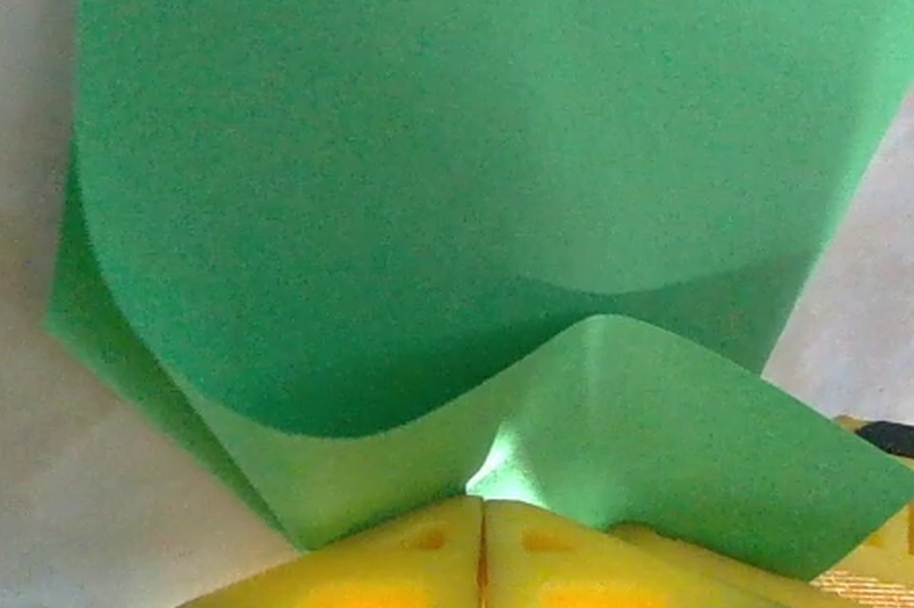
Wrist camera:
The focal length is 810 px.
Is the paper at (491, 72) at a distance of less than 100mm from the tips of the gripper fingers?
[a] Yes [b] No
[a]
